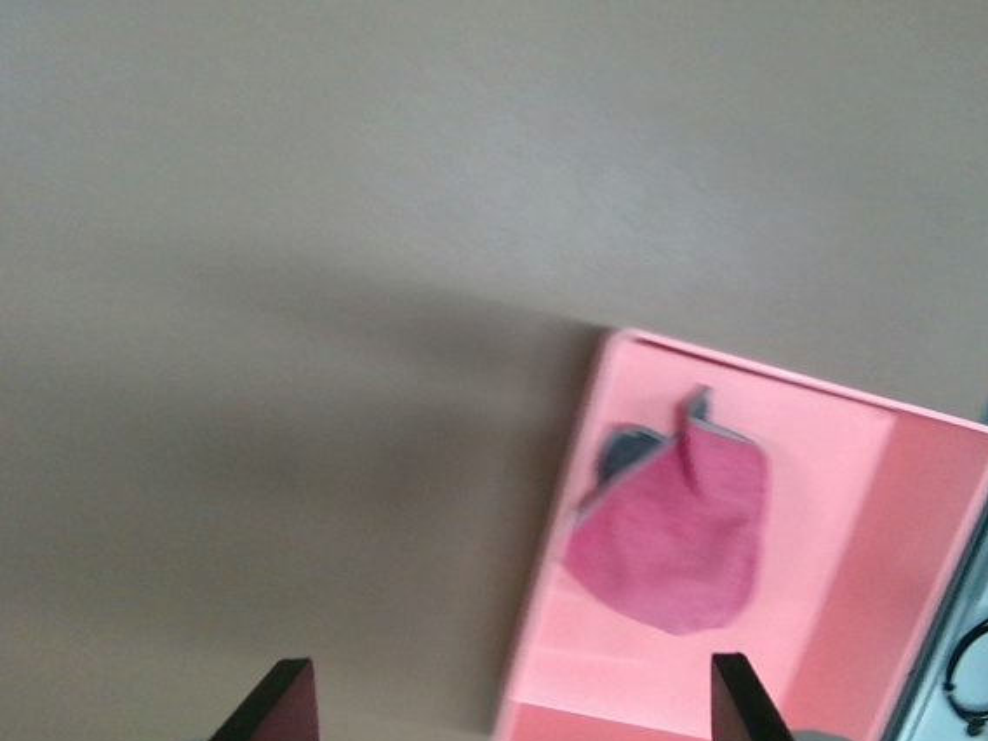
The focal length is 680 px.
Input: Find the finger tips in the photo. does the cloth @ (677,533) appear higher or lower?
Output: In the photo, the cloth @ (677,533) appears higher than the finger tips.
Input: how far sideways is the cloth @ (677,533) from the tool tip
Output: I'd say 9.4 centimetres to the right.
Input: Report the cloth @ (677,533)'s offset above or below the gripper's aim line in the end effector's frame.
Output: Go 5.3 centimetres down.
